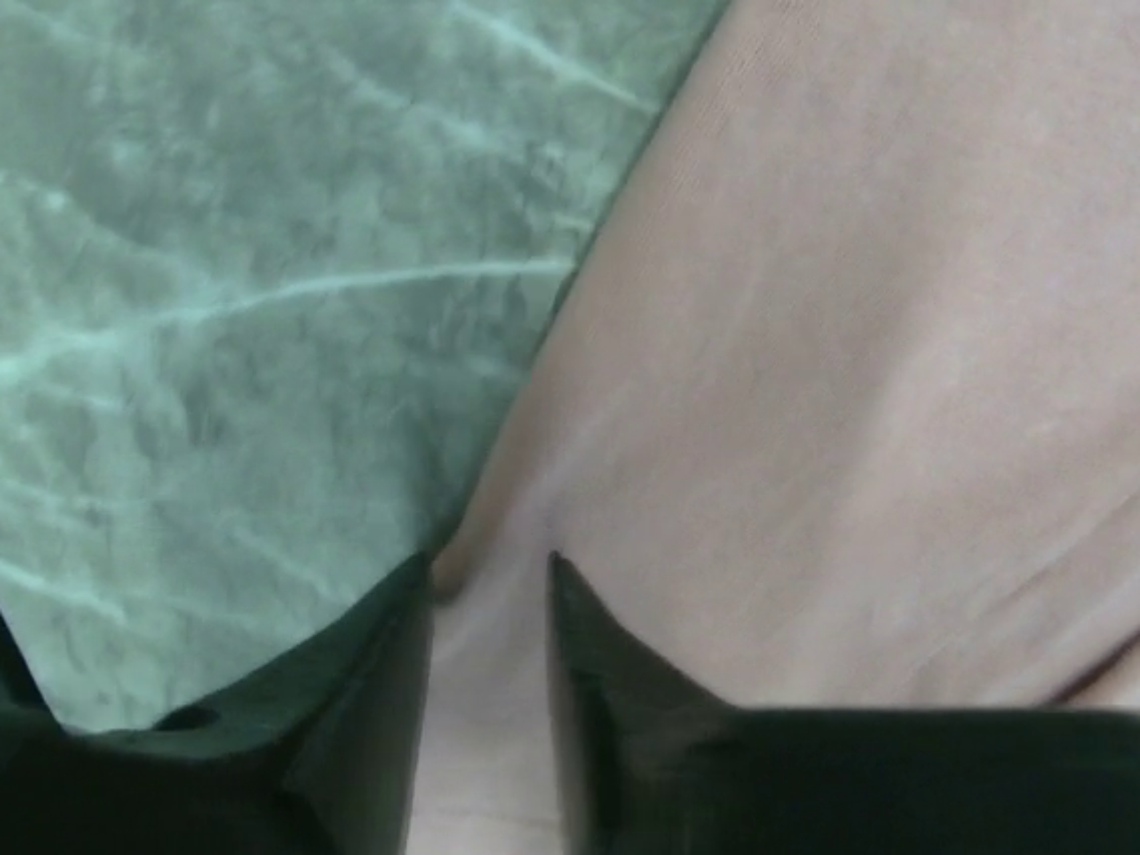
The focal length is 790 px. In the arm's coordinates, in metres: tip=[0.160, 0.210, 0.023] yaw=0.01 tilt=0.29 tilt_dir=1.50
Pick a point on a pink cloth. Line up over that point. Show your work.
Pink cloth: at (860, 361)
Going straight down, the gripper lands at: (487, 533)
Error right in the picture ≈ 0.066 m
Error up in the picture ≈ 0.036 m
Picture right, in the arm's axes = (cos(yaw), sin(yaw)) = (cos(0.01), sin(0.01)) = (1.000, 0.010)
Picture up, in the arm's axes = (-sin(yaw), cos(yaw)) = (-0.010, 1.000)
Move = error right * picture right + error up * picture up = 0.066 * (1.000, 0.010) + 0.036 * (-0.010, 1.000) = (0.066, 0.037) m
Target = tip + move = (0.160, 0.210) + (0.066, 0.037) = (0.226, 0.247) m
Distance to move = sqrt(0.066^2 + 0.037^2) = 0.076 m
Lined up to begin with (within 0.02 m)? 0.076 >= 0.02, so no
